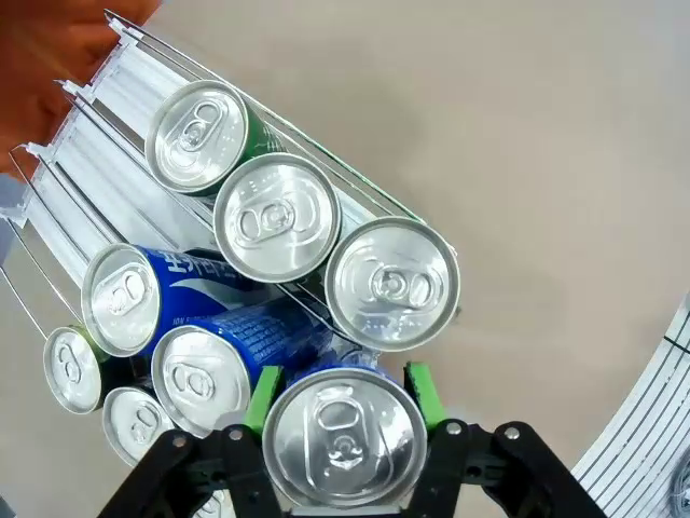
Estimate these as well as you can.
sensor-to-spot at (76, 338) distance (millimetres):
180
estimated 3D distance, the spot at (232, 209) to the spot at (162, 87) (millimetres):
234
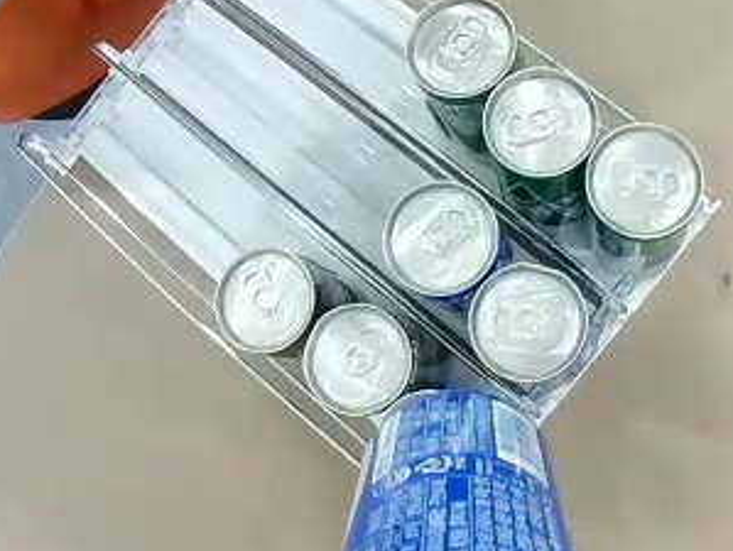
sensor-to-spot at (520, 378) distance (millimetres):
371
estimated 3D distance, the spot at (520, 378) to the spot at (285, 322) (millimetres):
118
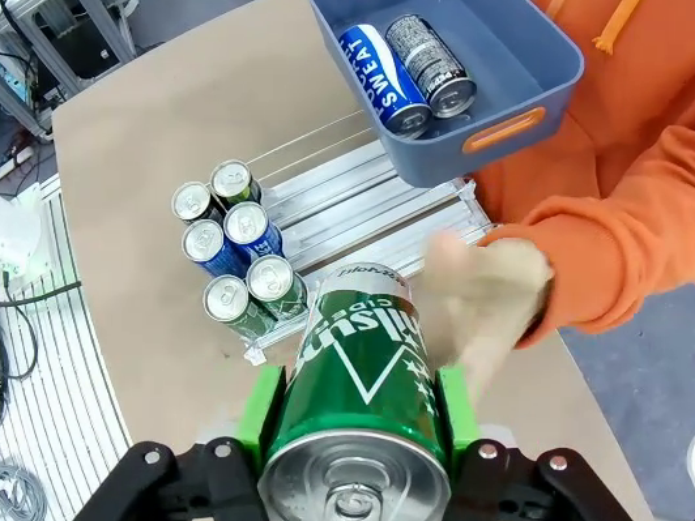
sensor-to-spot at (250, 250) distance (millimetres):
532
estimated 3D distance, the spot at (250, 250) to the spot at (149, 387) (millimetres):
272
